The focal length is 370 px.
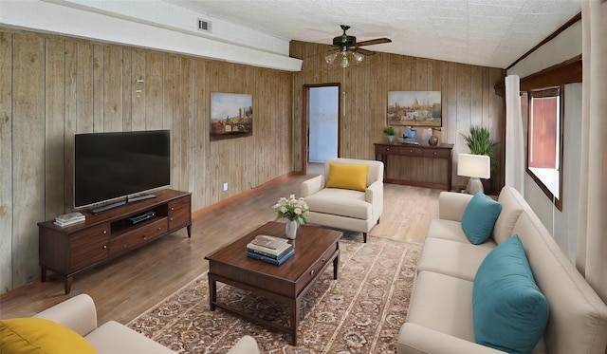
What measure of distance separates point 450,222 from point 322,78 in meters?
5.29

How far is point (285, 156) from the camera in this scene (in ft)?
27.0

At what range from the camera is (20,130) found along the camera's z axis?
10.4ft

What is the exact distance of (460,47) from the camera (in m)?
4.67

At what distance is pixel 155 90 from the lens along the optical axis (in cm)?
457

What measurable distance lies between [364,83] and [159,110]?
14.8ft

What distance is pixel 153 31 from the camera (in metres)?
4.22

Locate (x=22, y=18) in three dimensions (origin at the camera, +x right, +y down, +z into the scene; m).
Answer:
(-2.22, -1.25, 2.95)

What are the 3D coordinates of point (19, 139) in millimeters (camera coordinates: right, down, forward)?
(-2417, -323, 3170)

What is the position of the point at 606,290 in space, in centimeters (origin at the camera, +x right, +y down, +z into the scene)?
(119, 45, 146)

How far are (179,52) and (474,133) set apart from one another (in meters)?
5.08

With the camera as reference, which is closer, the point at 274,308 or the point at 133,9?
the point at 274,308

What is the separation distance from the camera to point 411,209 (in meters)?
5.80

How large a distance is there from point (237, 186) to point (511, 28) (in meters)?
4.63

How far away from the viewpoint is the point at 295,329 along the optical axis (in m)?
2.45

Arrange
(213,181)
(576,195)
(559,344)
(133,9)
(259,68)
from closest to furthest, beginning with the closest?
(559,344), (576,195), (133,9), (213,181), (259,68)

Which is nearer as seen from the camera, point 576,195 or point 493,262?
point 493,262

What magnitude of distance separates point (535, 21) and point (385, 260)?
7.93ft

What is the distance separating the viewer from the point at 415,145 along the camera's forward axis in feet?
23.2

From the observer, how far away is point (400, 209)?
580 cm

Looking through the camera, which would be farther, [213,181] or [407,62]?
[407,62]

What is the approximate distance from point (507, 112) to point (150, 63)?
13.3ft

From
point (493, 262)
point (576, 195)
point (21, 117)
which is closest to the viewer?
point (493, 262)
